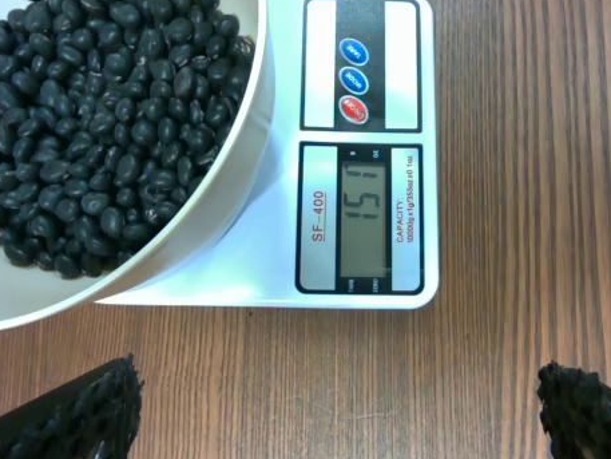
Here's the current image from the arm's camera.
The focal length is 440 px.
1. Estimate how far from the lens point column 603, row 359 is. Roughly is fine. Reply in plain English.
Relative to the camera, point column 603, row 359 sits at a depth of 7 inches.
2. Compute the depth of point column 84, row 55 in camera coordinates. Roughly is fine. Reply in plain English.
The camera sees point column 84, row 55 at a depth of 7 inches.
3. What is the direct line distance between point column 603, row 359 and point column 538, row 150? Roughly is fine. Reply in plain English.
The estimated distance from point column 538, row 150 to point column 603, row 359 is 4 inches.
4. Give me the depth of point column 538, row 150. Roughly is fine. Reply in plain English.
Relative to the camera, point column 538, row 150 sits at a depth of 8 inches.
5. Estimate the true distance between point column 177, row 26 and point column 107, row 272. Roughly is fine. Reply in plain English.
A string stretched from point column 177, row 26 to point column 107, row 272 would measure 4 inches.
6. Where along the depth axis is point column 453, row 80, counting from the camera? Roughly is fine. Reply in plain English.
In camera coordinates, point column 453, row 80 has a depth of 8 inches.
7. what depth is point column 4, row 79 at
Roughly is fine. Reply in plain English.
Looking through the camera, point column 4, row 79 is about 7 inches away.
